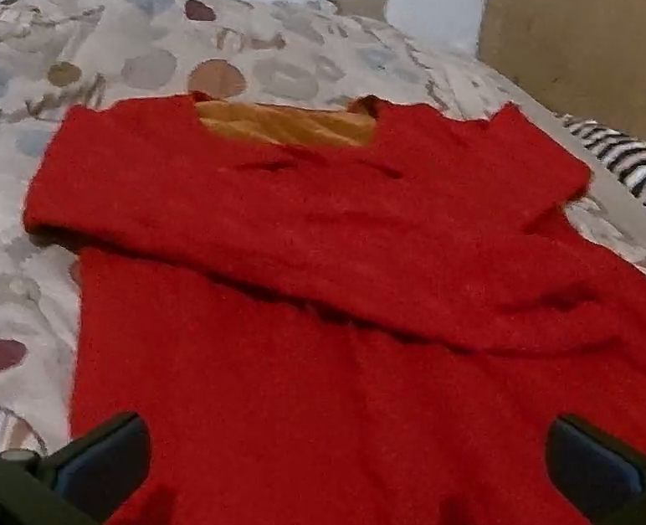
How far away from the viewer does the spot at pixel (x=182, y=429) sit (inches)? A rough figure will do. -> approximately 9 inches
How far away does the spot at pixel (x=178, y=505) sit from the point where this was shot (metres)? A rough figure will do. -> approximately 0.21 metres
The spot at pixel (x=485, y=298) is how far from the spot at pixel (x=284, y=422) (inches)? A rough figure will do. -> approximately 6 inches
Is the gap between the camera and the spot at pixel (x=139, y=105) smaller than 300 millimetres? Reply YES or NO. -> NO
